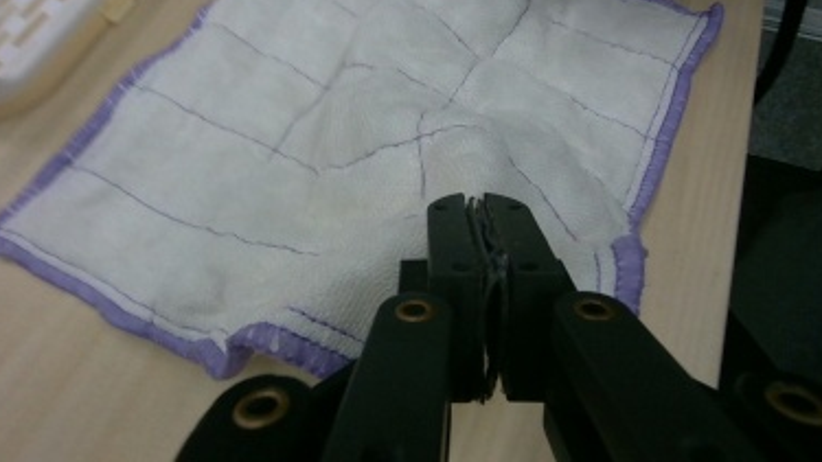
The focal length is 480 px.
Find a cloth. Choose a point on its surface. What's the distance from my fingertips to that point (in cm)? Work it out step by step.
Where the fingertips would meet: at (476, 231), depth ≈ 11.4 cm
Cloth: at (406, 71), depth ≈ 20.9 cm
Ahead = object depth − fingertip depth = 20.9 − 11.4 = 9.5 cm
Right of the fingertips ≈ -2.3 cm
Down from the fingertips ≈ -6.4 cm
Distance = √(ahead² + right² + down²) = √(9.5² + (-2.3)² + (-6.4)²) = 11.7 cm
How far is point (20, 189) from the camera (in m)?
0.20
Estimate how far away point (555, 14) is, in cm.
23.5
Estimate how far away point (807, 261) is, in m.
0.24
